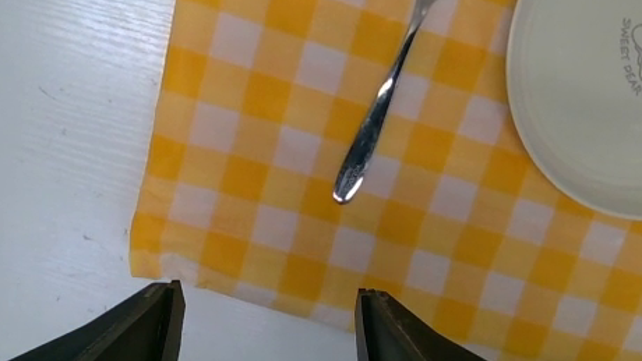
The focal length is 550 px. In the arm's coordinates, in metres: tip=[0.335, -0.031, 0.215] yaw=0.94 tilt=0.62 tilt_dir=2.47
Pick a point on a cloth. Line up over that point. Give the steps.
Cloth: pixel (586, 301)
Going straight down, the gripper lands at: (270, 184)
Gap right in the picture ≈ 0.209 m
Gap up in the picture ≈ -0.078 m
Picture right, in the arm's axes = (cos(yaw), sin(yaw)) = (cos(0.94), sin(0.94)) = (0.590, 0.808)
Picture up, in the arm's axes = (-sin(yaw), cos(yaw)) = (-0.808, 0.590)
Move = gap right · picture right + gap up · picture up = 0.209 · (0.590, 0.808) + (-0.078) · (-0.808, 0.590) = (0.186, 0.123) m
Target = tip + move = (0.335, -0.031) + (0.186, 0.123) = (0.521, 0.092) m
Length of the move = √(0.186² + 0.123²) = 0.223 m
Lined up already (within 0.02 m)? 0.223 ≥ 0.02, so no
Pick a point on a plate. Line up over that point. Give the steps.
Plate: pixel (620, 48)
Going straight down, the gripper lands at: (270, 184)
Gap right in the picture ≈ 0.205 m
Gap up in the picture ≈ 0.083 m
Picture right, in the arm's axes = (cos(yaw), sin(yaw)) = (cos(0.94), sin(0.94)) = (0.590, 0.808)
Picture up, in the arm's axes = (-sin(yaw), cos(yaw)) = (-0.808, 0.590)
Move = gap right · picture right + gap up · picture up = 0.205 · (0.590, 0.808) + 0.083 · (-0.808, 0.590) = (0.054, 0.215) m
Target = tip + move = (0.335, -0.031) + (0.054, 0.215) = (0.389, 0.184) m
Length of the move = √(0.054² + 0.215²) = 0.222 m
Lined up already (within 0.02 m)? 0.222 ≥ 0.02, so no
